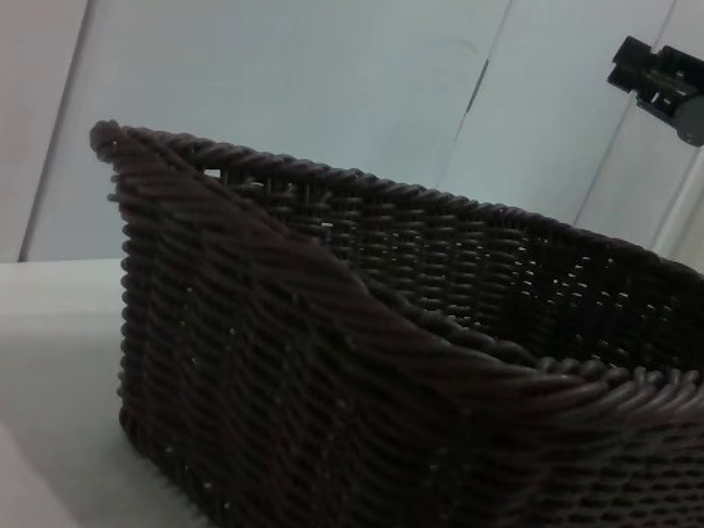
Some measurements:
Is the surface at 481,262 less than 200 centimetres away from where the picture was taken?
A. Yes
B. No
A.
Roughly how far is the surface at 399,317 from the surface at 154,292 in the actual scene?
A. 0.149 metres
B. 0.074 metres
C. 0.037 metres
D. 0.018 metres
A.
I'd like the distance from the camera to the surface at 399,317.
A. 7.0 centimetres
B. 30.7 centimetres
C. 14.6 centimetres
B.
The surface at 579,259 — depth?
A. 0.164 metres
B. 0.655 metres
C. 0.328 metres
B.
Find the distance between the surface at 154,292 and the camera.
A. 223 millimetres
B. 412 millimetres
B.
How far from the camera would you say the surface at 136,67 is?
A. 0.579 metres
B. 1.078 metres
A.
